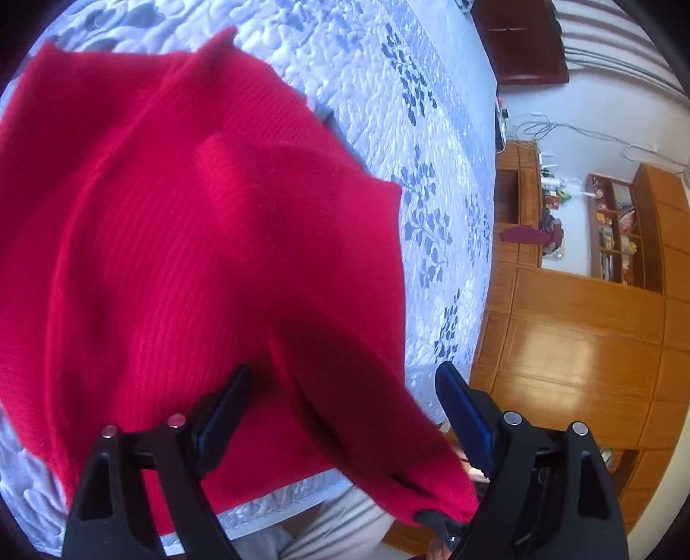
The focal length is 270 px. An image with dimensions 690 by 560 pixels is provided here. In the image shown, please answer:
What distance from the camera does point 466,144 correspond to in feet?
1.727

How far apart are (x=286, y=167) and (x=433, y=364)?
438 mm

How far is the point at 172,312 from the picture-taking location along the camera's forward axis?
0.301 feet

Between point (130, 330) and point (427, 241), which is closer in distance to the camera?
point (130, 330)

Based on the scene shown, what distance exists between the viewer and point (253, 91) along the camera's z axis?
0.344 feet

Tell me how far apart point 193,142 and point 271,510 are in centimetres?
29.1

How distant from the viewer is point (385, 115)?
0.261 m

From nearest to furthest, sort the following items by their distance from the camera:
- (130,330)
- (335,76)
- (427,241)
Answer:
(130,330) < (335,76) < (427,241)

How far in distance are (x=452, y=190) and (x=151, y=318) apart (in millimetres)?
501

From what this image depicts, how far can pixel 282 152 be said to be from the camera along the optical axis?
0.119 meters

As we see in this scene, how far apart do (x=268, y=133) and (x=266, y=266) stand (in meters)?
0.072

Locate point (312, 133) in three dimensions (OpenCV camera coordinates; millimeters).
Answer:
(-19, -98, 140)

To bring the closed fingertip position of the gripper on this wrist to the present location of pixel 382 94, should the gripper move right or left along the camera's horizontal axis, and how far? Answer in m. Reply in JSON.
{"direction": "right", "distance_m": 0.047}

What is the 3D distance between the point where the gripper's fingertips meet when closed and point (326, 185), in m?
0.102

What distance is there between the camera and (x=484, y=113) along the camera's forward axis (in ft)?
2.360

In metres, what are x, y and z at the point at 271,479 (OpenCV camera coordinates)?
(-0.049, 0.127, 0.144)

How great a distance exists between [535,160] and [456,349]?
2094mm

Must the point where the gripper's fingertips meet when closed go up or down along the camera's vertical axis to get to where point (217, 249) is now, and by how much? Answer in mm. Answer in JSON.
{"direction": "up", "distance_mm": 54}

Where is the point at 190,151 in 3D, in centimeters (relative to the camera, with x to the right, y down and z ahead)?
(-6.7, -6.2, 8.9)

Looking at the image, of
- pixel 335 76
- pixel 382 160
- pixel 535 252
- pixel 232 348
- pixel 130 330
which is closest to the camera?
pixel 130 330

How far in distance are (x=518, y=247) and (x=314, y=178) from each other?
197.3 centimetres

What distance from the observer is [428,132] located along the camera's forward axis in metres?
0.363

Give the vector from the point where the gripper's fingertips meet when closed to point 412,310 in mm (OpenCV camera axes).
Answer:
(91, -13, 214)

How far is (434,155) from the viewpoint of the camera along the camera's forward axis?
1.251 ft

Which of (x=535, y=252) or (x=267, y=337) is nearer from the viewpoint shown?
(x=267, y=337)

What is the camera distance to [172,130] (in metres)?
0.081
